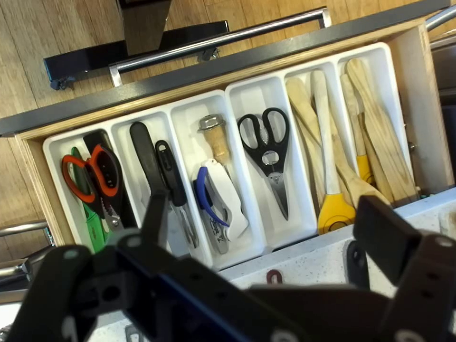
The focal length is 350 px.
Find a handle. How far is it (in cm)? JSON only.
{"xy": [318, 82], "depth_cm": 56.8}
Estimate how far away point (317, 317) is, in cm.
8.6
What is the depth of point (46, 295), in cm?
9.1
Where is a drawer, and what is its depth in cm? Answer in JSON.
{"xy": [403, 37], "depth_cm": 54.6}
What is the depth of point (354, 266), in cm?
46.8
